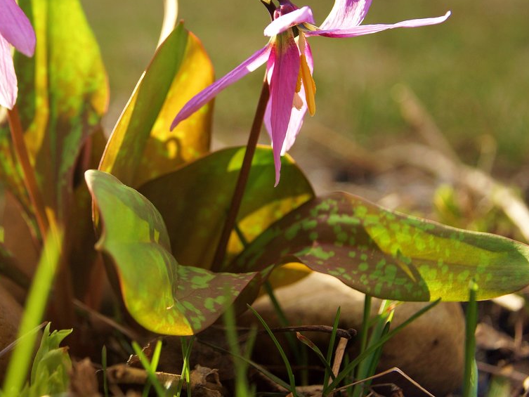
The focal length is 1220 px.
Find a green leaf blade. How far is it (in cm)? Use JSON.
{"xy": [213, 198], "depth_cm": 37.6}
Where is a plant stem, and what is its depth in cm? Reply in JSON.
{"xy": [241, 178], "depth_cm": 34.4}
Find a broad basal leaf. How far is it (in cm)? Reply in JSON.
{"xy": [55, 59], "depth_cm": 39.2}
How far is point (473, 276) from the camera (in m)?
0.33
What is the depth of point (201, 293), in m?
0.32
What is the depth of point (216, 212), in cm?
37.7
